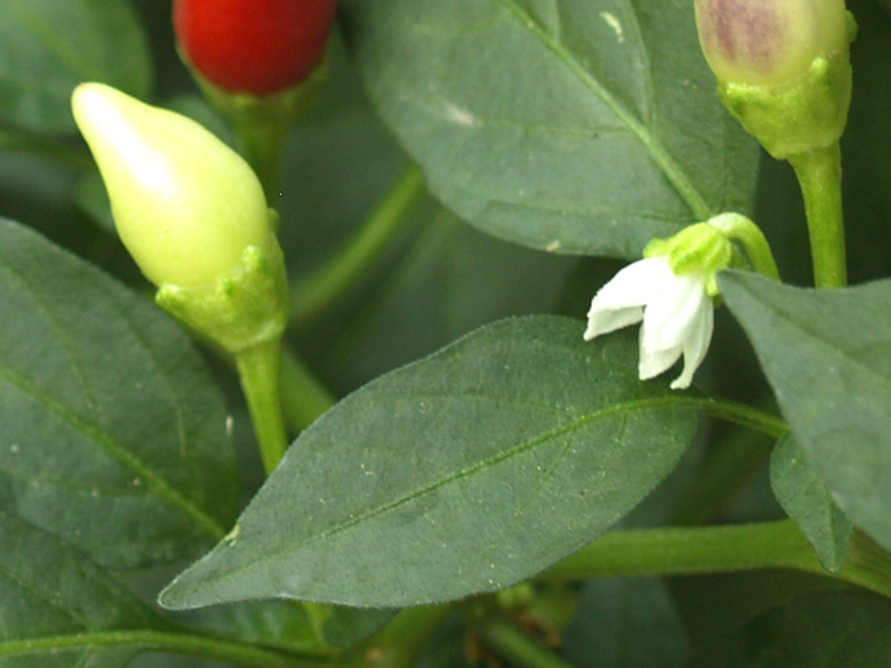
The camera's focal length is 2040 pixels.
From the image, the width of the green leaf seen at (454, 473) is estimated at 17 mm.
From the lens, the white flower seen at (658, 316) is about 155 mm away.
